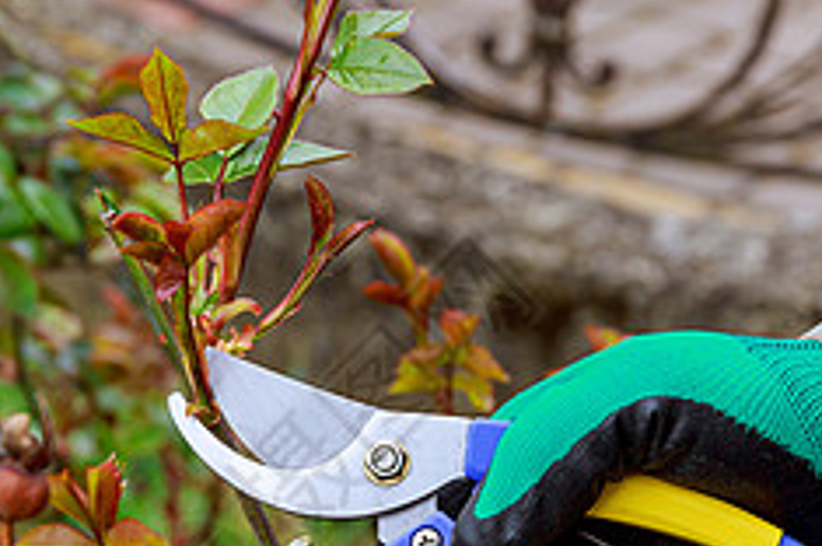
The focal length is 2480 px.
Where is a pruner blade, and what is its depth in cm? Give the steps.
Position in the image: (323, 446)
Edge pixels: (173, 414), (459, 474)
Size in the image = √((459 − 173)² + (474 − 414)²) = 292 px
Real size ≈ 7.2 cm
Distance from the camera = focal length × real size / size in the image = 2480 × 7.2 / 292 = 61.2 cm
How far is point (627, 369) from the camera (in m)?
0.64
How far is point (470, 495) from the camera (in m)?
0.62
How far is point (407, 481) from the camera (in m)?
0.61
